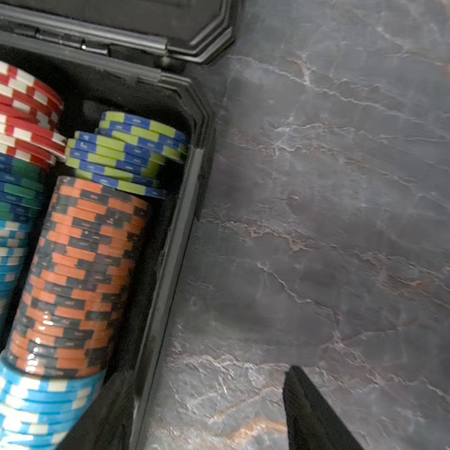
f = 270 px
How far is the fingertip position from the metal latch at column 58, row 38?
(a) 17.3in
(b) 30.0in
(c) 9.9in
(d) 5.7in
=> (d) 5.7in
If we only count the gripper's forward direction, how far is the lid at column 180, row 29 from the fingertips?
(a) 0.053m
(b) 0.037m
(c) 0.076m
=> (c) 0.076m
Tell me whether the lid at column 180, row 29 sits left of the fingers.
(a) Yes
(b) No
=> (a) Yes
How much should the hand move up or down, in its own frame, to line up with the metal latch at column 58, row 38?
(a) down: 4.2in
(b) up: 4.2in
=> (b) up: 4.2in
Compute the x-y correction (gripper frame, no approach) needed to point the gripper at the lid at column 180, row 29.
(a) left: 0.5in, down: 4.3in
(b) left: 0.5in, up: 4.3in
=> (b) left: 0.5in, up: 4.3in
